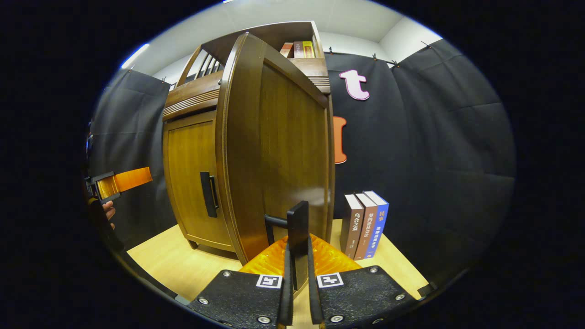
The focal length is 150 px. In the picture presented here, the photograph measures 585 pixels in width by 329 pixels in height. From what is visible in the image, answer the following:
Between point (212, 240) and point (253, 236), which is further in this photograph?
point (212, 240)

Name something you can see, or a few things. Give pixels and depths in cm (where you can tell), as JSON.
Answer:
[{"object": "brown wooden shoe cabinet", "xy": [192, 160], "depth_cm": 37.7}, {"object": "reddish-brown book", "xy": [366, 226], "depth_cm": 42.1}, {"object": "pale wooden tabletop", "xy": [402, 269]}]

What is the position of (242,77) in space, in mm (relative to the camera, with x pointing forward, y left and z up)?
(111, 50, 101)

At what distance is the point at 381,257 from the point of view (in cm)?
41.1

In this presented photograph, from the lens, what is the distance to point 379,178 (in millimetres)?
888

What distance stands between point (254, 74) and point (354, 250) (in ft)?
2.064

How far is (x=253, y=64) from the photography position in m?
0.117

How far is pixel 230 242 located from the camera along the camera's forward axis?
1.414ft

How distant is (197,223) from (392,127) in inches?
50.39

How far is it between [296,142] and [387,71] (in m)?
1.333

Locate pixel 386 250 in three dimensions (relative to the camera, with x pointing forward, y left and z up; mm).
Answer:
(449, -406, -408)

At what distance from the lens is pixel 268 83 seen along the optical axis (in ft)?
0.496

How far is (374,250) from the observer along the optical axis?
16.86 inches

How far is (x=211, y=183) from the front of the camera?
1.225ft

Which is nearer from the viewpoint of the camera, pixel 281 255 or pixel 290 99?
pixel 281 255

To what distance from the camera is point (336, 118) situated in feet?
2.893

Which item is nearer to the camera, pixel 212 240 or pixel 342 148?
pixel 212 240

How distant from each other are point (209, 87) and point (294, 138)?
37.9 centimetres
